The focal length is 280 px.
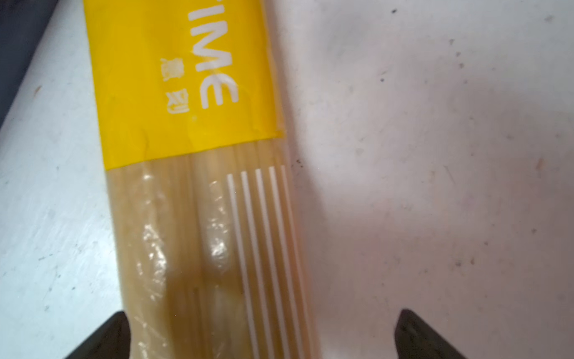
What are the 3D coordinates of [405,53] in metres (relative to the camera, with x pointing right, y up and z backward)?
(0.055, 0.055, -0.135)

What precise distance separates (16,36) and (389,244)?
0.193 meters

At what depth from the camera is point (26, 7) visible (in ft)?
0.367

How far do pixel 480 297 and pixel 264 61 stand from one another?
0.135 m

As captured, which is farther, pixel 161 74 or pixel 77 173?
pixel 77 173

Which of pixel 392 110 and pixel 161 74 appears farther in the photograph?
pixel 392 110

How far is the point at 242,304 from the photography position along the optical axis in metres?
0.111

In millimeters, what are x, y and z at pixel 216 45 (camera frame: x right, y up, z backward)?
(-29, 51, -110)

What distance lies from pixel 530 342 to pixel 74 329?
0.681 feet

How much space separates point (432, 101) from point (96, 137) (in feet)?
0.533

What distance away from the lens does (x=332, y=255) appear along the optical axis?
0.442ft

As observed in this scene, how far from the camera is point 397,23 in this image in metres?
0.135

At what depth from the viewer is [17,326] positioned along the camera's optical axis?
0.128 metres

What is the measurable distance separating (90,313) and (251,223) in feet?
0.307

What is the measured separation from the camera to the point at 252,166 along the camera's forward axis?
113mm

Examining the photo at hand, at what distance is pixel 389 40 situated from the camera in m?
0.135

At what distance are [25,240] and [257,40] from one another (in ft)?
0.476

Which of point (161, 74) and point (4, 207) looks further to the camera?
point (4, 207)

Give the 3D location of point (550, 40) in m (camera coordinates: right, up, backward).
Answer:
(0.117, 0.059, -0.136)

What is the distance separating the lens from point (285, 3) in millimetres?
134

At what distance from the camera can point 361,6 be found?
134mm
